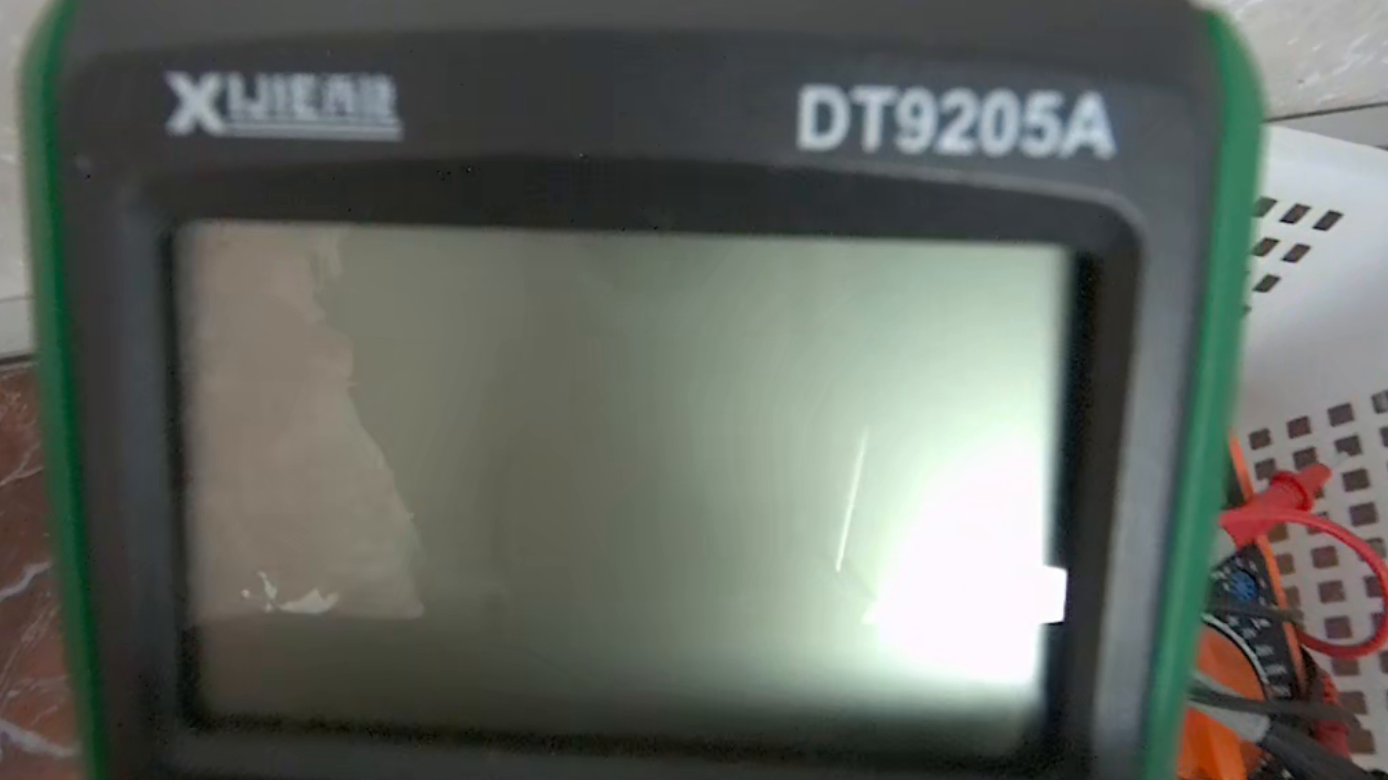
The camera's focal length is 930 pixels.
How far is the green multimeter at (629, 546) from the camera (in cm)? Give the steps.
Real size ≈ 8.3 cm
Endpoints: (58, 546), (1208, 546)
Size in the image = 1208 - 58 = 1150 px
Depth = focal length * real size / size in the image = 930 * 8.3 / 1150 = 6.7 cm
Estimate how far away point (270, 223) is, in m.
0.07
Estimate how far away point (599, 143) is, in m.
0.06
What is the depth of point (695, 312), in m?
0.06
